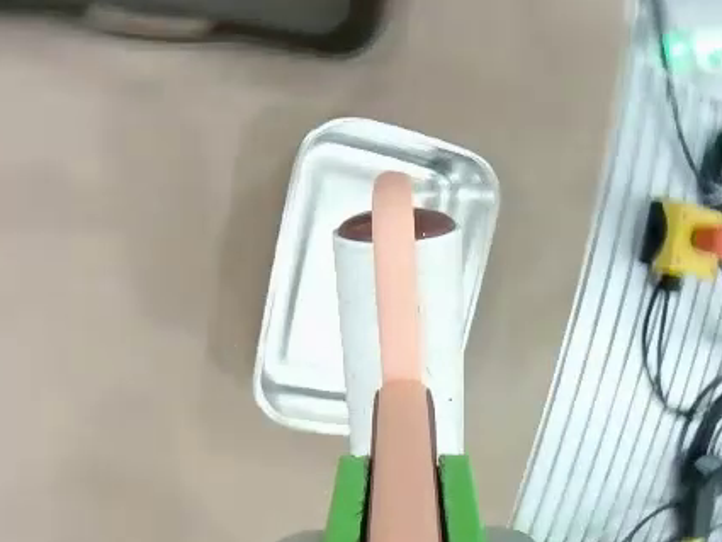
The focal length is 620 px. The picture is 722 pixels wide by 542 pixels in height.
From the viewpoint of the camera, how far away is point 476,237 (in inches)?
15.14

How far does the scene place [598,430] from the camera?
2.221 ft

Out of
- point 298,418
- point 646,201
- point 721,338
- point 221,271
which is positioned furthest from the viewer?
point 721,338

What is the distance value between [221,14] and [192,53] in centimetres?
3.1

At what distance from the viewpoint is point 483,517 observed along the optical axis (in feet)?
1.557

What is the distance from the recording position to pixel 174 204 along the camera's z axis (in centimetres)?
37.3

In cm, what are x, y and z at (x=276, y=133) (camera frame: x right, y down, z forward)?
(-5.4, -8.8, 38.6)

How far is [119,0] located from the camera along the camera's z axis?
34.3 cm

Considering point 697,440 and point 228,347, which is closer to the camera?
point 228,347

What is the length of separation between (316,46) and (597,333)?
0.457m

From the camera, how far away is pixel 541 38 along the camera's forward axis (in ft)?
1.402

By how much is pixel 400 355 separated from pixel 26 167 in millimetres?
298

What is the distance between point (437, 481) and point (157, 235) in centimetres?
29.2

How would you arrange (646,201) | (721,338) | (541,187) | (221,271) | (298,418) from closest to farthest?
1. (298,418)
2. (221,271)
3. (541,187)
4. (646,201)
5. (721,338)

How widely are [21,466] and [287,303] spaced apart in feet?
0.723

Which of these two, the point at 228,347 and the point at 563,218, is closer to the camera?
the point at 228,347

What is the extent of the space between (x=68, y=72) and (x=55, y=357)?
180 mm

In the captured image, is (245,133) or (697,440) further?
(697,440)

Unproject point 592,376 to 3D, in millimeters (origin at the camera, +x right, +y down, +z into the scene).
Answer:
(263, 117, 662)

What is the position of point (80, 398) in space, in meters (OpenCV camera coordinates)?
(-0.185, 0.080, 0.370)

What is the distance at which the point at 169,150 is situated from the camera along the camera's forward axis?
368mm

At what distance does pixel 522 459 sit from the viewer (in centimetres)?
47.5

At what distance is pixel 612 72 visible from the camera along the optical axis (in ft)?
1.474
